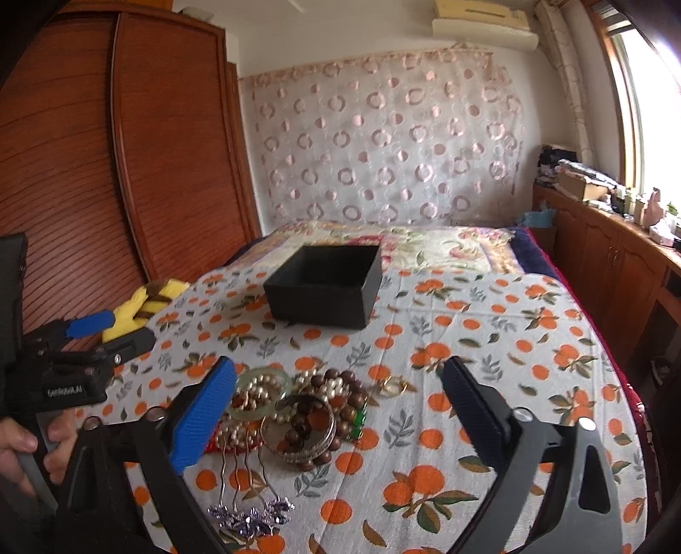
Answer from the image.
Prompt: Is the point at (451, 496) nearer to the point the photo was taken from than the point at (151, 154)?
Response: Yes

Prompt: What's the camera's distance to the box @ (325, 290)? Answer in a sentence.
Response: In camera coordinates, the box @ (325, 290) has a depth of 28.8 cm.

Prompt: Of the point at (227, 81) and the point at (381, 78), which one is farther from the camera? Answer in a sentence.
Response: Of the point at (381, 78) and the point at (227, 81), the one farther from the camera is the point at (381, 78).

